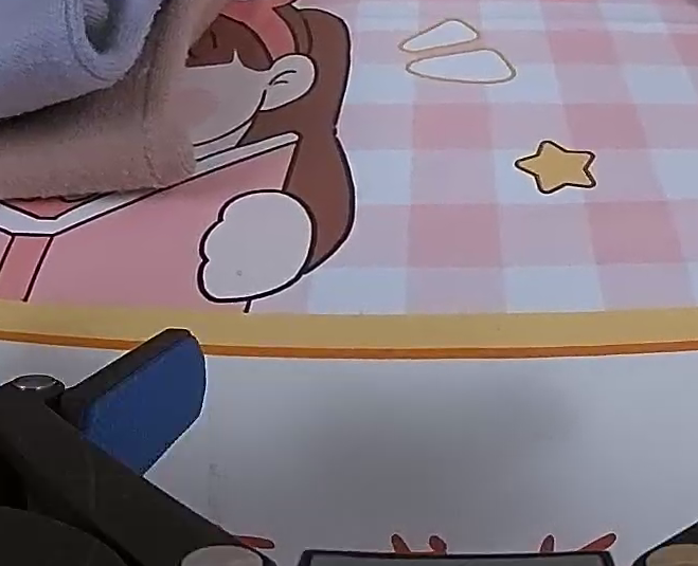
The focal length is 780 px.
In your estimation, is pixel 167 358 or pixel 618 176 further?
pixel 618 176

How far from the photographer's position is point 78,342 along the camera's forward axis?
0.210 meters

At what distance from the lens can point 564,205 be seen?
0.765 feet

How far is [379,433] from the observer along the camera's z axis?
0.608 feet

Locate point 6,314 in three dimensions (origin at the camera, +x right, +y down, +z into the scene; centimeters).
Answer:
(-10.1, 1.2, 21.8)

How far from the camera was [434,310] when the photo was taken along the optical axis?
0.210m

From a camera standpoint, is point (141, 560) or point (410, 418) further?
point (410, 418)

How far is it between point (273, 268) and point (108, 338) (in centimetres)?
5.1

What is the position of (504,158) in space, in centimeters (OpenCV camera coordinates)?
(5.0, -4.0, 25.1)

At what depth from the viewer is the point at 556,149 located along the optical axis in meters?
0.251

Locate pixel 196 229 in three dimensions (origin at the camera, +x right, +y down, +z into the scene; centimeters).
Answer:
(-4.6, -1.6, 23.8)

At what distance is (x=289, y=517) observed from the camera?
0.564 feet

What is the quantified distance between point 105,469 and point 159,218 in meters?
0.174

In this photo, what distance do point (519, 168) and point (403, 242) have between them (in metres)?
0.049

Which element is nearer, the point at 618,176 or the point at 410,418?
the point at 410,418

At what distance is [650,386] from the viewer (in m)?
0.186

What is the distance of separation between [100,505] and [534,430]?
5.12 inches

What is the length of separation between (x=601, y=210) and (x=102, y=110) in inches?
6.05

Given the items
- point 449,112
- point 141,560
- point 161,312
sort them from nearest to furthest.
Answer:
point 141,560, point 161,312, point 449,112

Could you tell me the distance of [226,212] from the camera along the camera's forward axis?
24.2 centimetres

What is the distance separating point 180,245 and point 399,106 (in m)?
0.095

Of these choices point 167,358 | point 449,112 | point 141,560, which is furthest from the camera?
point 449,112

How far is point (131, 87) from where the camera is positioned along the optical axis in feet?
0.750
